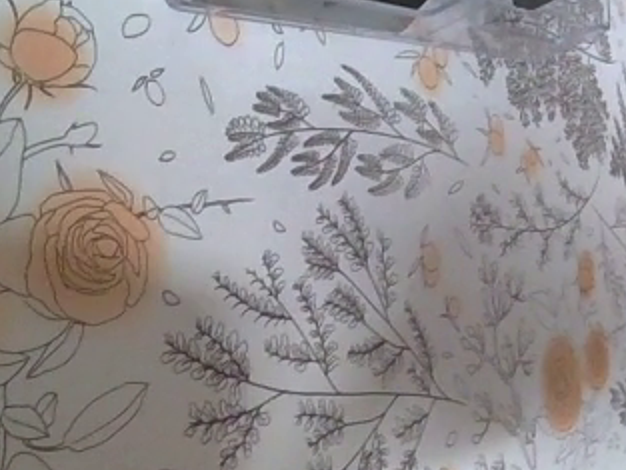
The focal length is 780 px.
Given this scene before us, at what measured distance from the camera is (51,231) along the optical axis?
14.5 centimetres

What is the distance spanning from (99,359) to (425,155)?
0.13m

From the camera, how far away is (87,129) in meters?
0.15

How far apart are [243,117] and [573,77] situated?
0.705 feet

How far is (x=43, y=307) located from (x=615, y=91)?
13.06 inches

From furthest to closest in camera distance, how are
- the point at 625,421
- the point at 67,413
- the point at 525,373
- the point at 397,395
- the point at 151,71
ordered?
the point at 625,421 → the point at 525,373 → the point at 397,395 → the point at 151,71 → the point at 67,413

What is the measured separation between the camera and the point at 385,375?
0.717 ft

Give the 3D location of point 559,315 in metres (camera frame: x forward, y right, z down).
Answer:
(0.314, 0.101, 0.033)

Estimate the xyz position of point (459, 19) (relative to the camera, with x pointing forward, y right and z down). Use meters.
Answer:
(0.250, 0.047, -0.069)

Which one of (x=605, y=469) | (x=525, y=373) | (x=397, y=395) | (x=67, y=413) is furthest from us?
(x=605, y=469)

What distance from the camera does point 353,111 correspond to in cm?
21.9

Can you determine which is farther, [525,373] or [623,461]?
[623,461]

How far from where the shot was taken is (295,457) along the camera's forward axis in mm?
188

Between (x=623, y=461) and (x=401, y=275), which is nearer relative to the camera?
(x=401, y=275)

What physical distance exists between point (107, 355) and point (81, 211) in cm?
2.8

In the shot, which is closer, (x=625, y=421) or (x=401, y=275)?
(x=401, y=275)

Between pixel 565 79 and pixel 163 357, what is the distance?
0.815ft

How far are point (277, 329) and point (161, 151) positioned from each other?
5.1 cm

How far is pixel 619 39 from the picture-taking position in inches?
15.86

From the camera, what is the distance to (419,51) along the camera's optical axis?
0.817 feet

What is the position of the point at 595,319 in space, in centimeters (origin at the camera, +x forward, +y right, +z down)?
(34.4, 12.7, 3.8)

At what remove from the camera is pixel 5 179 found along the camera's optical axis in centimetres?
13.9

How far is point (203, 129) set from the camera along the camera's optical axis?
175 millimetres
